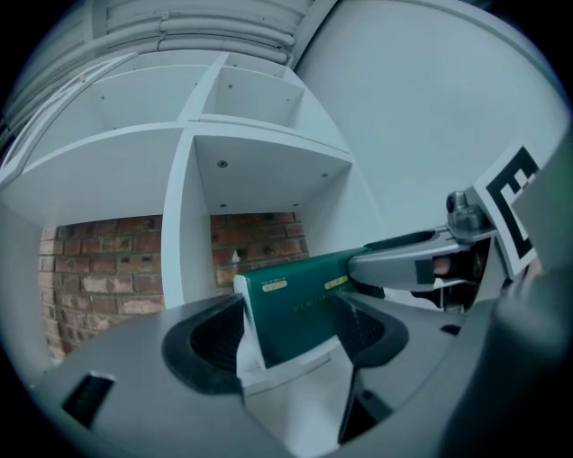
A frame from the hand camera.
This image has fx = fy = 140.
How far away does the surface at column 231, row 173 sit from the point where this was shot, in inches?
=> Depth: 7.7in.
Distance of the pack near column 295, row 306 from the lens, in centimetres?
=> Approximately 8.4cm.
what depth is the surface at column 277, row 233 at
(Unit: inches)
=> It's roughly 18.1in from the lens.
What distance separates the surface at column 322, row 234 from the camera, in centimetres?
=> Depth: 32.4cm.
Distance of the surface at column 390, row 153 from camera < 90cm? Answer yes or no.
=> Yes.
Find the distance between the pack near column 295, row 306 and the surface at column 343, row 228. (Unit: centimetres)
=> roughly 21.9cm
